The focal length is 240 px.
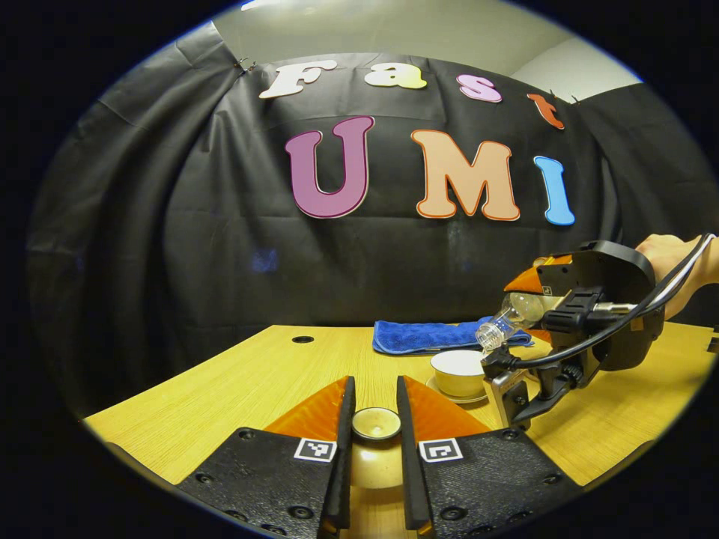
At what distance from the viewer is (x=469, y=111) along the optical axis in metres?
0.578

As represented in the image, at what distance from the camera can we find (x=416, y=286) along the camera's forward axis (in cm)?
64.2

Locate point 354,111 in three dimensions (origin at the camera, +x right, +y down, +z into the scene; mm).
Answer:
(-26, -558, 596)

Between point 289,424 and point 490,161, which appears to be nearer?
point 289,424

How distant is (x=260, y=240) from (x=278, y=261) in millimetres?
90

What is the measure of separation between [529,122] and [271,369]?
117.4 centimetres

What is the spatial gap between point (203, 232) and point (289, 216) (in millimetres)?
260

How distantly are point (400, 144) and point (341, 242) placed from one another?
1.184ft

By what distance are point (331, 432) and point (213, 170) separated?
2.532 ft

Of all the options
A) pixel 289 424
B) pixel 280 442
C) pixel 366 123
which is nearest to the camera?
pixel 280 442

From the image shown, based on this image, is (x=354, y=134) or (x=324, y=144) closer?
(x=354, y=134)

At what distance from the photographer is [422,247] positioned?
620mm

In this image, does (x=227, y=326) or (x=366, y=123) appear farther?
(x=227, y=326)

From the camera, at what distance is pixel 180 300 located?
1.703 ft

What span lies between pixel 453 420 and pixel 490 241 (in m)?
0.634

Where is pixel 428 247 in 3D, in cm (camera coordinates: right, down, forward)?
(18.3, -6.8, 61.9)

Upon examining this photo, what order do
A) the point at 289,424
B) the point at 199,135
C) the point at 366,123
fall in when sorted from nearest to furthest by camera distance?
the point at 289,424
the point at 366,123
the point at 199,135

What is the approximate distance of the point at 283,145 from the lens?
2.050 feet

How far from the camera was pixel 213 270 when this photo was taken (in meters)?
0.581

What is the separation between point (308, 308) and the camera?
68.2 cm

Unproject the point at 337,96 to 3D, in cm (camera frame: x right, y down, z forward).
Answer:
(-8.8, -65.9, 60.0)

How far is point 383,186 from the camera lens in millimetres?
606

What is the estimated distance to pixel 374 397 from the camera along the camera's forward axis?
0.882ft
